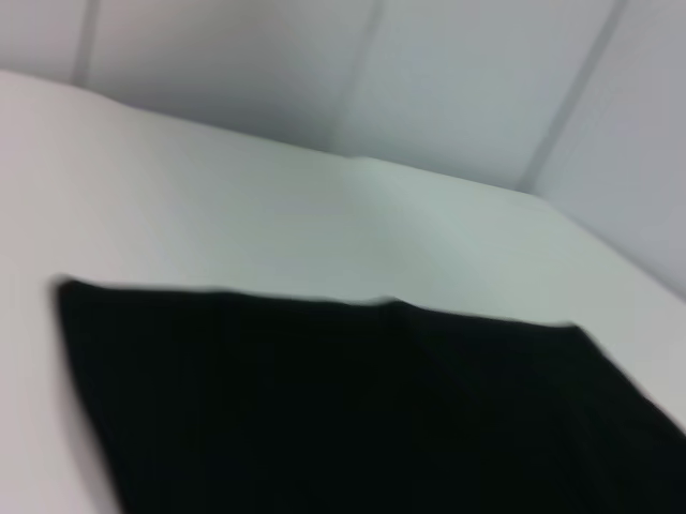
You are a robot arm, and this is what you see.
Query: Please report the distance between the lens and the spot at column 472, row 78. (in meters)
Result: 0.950 m
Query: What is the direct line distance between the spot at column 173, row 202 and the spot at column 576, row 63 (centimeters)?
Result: 72.6 cm
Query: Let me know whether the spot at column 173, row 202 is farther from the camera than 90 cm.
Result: no
